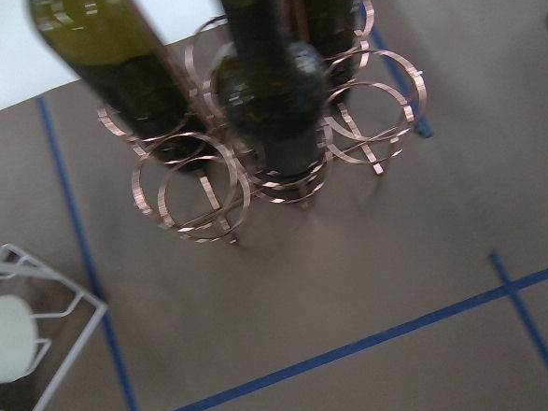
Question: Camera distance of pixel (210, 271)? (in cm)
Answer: 45.7 cm.

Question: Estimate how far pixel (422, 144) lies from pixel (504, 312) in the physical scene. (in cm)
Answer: 18.8 cm.

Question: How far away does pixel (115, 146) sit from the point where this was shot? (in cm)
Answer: 50.2 cm.

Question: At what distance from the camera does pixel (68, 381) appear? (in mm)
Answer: 446 mm.

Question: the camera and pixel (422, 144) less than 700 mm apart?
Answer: Yes.

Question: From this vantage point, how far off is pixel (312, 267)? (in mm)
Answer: 446 mm.

